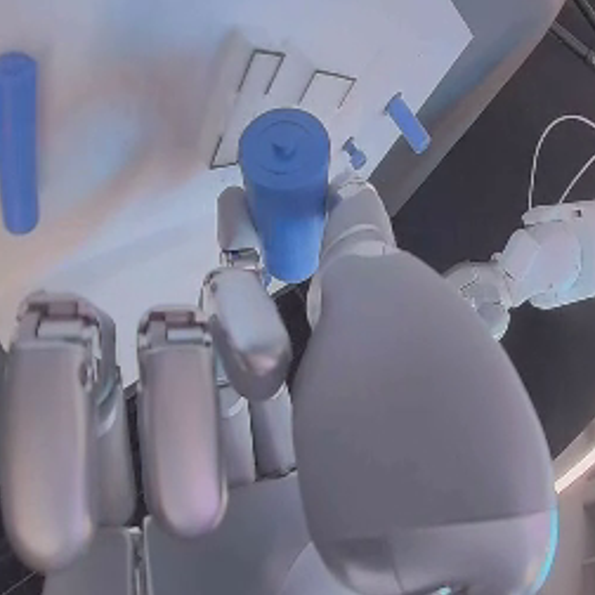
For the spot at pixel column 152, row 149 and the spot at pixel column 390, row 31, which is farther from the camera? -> the spot at pixel column 390, row 31
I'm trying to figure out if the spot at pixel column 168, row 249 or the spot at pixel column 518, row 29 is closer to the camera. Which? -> the spot at pixel column 168, row 249
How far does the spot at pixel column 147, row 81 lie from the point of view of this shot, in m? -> 0.098m
